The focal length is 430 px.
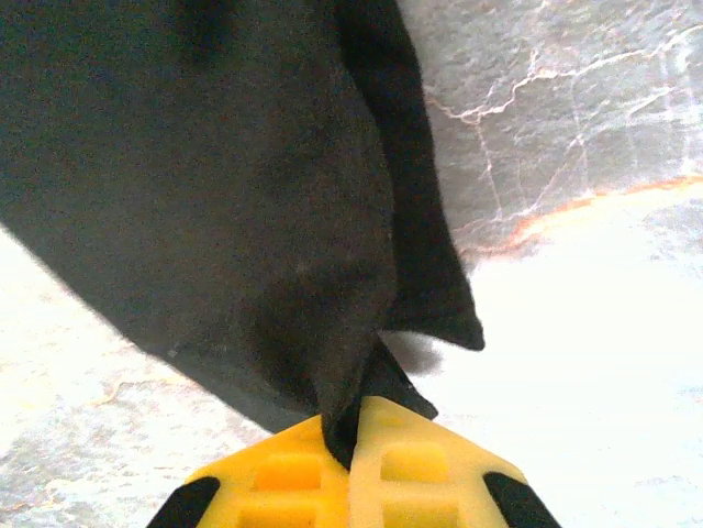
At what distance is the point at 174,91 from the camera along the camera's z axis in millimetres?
98

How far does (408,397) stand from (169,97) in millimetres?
95

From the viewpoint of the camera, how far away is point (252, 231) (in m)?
0.10

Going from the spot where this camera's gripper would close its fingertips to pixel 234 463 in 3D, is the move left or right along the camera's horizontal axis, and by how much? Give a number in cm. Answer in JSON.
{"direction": "left", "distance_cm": 1.9}

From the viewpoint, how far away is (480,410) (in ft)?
0.41

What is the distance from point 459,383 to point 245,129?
0.291 ft

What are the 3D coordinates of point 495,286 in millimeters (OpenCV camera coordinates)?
(38, 5, 109)

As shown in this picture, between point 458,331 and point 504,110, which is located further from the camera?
point 458,331

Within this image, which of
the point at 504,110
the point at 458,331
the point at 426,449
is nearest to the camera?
the point at 426,449

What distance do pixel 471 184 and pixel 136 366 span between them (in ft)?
0.41

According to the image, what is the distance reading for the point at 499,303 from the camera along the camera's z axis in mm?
110

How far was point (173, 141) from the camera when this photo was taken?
102mm

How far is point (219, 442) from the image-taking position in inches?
6.10

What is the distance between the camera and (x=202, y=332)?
0.12 metres

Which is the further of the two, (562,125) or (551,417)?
(551,417)

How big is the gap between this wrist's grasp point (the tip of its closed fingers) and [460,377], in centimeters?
4.2

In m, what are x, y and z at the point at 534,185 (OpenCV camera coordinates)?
(0.042, -0.018, 0.097)

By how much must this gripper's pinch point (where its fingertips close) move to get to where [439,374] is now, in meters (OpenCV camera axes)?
(0.026, -0.004, 0.030)

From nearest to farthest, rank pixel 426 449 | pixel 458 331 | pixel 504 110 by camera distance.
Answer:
pixel 426 449, pixel 504 110, pixel 458 331

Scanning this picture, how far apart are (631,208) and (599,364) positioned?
42mm

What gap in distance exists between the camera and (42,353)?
0.508 feet

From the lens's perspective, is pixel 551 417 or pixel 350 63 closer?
pixel 350 63

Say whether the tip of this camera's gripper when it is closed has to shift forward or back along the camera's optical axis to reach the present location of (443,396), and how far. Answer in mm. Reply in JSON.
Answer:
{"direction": "forward", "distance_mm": 33}

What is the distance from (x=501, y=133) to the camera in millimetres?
94

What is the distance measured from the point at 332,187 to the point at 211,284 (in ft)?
0.14

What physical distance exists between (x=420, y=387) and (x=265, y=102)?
8.8 cm

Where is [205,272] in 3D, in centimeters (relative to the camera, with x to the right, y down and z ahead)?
(-3.6, 0.2, 11.1)
